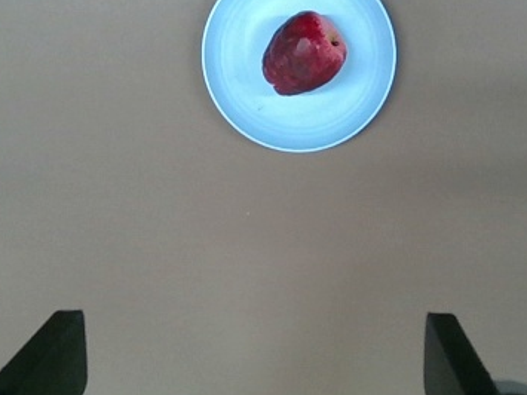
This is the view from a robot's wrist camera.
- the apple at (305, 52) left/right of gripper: right
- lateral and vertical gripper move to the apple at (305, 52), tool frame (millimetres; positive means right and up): (22, 101)
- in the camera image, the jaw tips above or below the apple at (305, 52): below
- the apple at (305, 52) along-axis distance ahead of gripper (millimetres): 381
